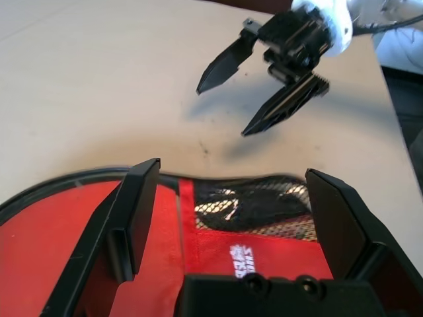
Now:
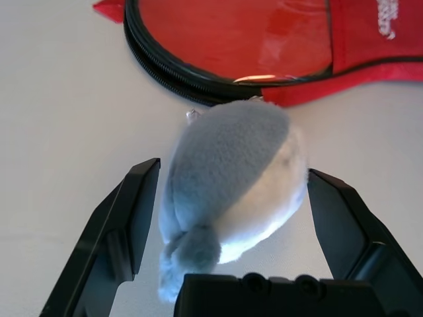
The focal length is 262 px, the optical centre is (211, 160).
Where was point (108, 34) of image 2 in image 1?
out of view
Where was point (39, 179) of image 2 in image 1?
out of view
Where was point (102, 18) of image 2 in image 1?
out of view
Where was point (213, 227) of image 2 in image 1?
out of view
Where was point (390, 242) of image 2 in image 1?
on the gripper
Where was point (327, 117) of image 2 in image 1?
out of view
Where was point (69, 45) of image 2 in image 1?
out of view
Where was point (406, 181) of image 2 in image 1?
out of view
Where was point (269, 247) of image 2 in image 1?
out of view
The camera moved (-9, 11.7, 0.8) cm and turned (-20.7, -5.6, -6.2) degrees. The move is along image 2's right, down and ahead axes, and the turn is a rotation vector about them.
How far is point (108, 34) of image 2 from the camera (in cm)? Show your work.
Same point in image 1: out of view, so can't triangulate
Depth by eye ≈ 20.2 cm
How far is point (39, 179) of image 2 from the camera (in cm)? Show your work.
Same point in image 1: out of view, so can't triangulate
Depth by eye ≈ 17.0 cm
